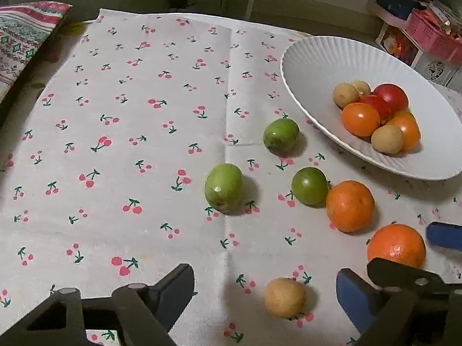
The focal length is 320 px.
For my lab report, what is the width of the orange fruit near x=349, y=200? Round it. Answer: approximately 0.04 m
